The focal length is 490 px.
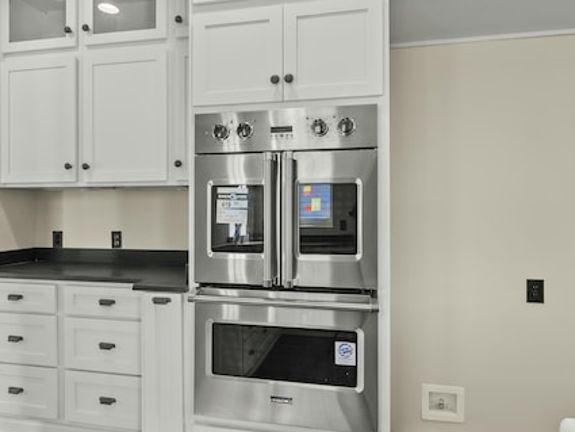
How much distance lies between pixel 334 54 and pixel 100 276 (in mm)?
1556

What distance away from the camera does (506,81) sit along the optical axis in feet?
8.13

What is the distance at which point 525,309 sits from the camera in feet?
8.17

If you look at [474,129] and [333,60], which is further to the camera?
[474,129]

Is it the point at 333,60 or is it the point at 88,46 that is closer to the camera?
the point at 333,60

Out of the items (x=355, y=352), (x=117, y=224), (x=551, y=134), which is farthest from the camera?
(x=117, y=224)

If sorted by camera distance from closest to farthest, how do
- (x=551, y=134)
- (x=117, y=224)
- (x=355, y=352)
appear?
(x=355, y=352) < (x=551, y=134) < (x=117, y=224)

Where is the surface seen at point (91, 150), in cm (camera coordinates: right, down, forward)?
(-109, -36, 268)

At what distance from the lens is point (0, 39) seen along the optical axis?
2.78 meters

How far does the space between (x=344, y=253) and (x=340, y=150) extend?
422 mm

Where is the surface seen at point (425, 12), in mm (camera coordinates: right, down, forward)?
(612, -904, 2210)

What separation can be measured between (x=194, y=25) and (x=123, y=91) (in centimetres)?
68

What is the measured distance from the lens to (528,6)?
84.3 inches

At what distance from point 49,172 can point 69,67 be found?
602mm

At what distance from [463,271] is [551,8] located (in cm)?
126

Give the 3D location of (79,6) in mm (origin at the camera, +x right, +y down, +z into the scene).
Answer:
(-1159, -1166, 2674)

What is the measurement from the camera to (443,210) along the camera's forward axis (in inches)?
101

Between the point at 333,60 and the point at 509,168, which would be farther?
the point at 509,168

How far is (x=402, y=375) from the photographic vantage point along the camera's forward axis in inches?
102

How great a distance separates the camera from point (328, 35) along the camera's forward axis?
80.5 inches

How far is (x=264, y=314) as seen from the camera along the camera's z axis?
6.83 feet

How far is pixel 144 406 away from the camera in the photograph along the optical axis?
2.26m

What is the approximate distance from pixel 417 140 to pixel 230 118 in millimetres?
1025
